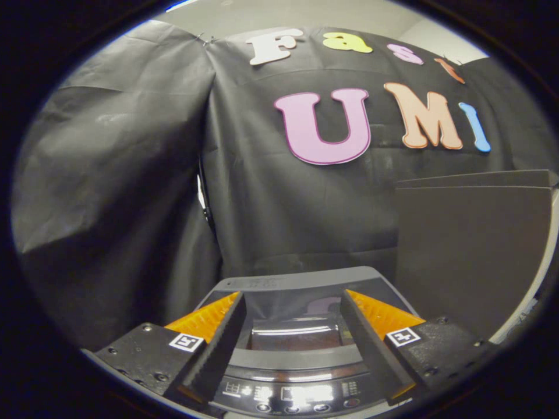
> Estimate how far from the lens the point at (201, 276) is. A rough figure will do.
467 mm
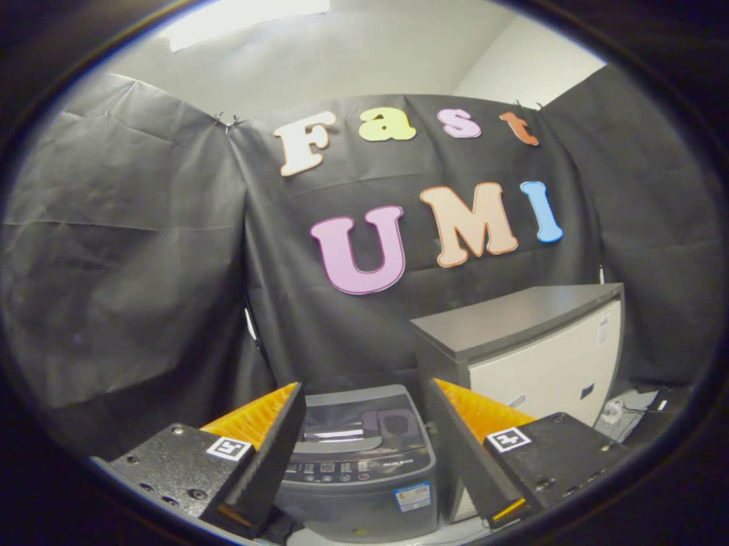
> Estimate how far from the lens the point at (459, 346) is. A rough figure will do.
265 mm
